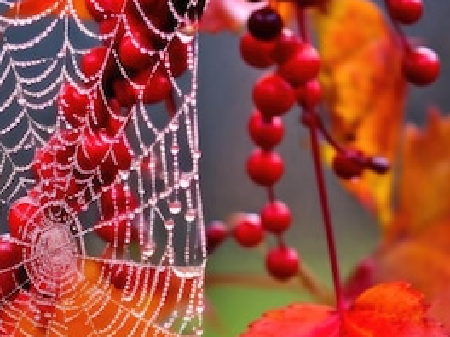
> whats closer to the camera the spot at (234, 169) or the spiral web thread
The spiral web thread.
> From where this photo was taken, how far away is the berry stem near (324, 203)?
Approx. 54.2 cm.
> Is the yellow leaf near (363, 89) out past 100 cm from the camera?
No.
> How far is the yellow leaf near (363, 89) to the spiral web thread near (86, 303)?
Approx. 12.7 cm.
> Estimate depth: the spot at (360, 28).
Approx. 62.0 cm.
> what's the real distance the berry stem near (324, 203) to the spot at (386, 140)
Approx. 9.1 cm.
> the spot at (389, 114) further than 48 cm from cam
Yes.
